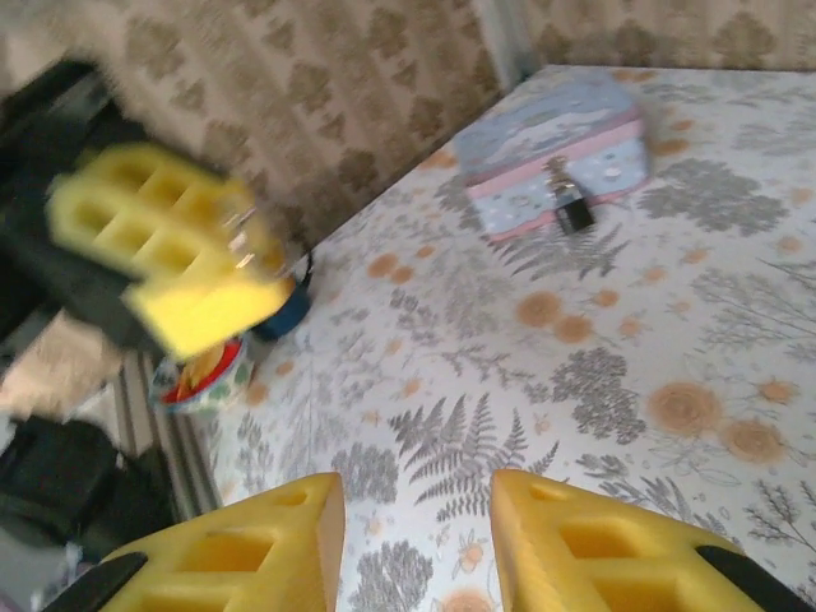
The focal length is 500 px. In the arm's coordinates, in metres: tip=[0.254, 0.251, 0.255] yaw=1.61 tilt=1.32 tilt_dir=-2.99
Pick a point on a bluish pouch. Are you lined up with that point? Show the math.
Bluish pouch: pixel (548, 147)
Where the gripper would land if it went straight down: below the image
Offset right in the image ≈ 0.078 m
Offset up in the image ≈ 0.404 m
Image right, in the arm's axes = (cos(yaw), sin(yaw)) = (cos(1.61), sin(1.61)) = (-0.039, 0.999)
Image up, in the arm's axes = (-sin(yaw), cos(yaw)) = (-0.999, -0.039)
Move = offset right × image right + offset up × image up = 0.078 × (-0.039, 0.999) + 0.404 × (-0.999, -0.039) = (-0.407, 0.062) m
Goal = tip + move = (0.254, 0.251) + (-0.407, 0.062) = (-0.153, 0.313) m
Length of the move = √((-0.407)² + 0.062²) = 0.412 m
Lined up (within 0.02 m)? 0.412 ≥ 0.02, so no
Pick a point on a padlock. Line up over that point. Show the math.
Padlock: pixel (570, 204)
Where the gripper would land if it went straight down: below the image
Offset right in the image ≈ 0.079 m
Offset up in the image ≈ 0.374 m
Image right, in the arm's axes = (cos(yaw), sin(yaw)) = (cos(1.61), sin(1.61)) = (-0.039, 0.999)
Image up, in the arm's axes = (-sin(yaw), cos(yaw)) = (-0.999, -0.039)
Move = offset right × image right + offset up × image up = 0.079 × (-0.039, 0.999) + 0.374 × (-0.999, -0.039) = (-0.377, 0.064) m
Goal = tip + move = (0.254, 0.251) + (-0.377, 0.064) = (-0.123, 0.315) m
Length of the move = √((-0.377)² + 0.064²) = 0.382 m
Lined up before the move (within 0.02 m)? 0.382 ≥ 0.02, so no
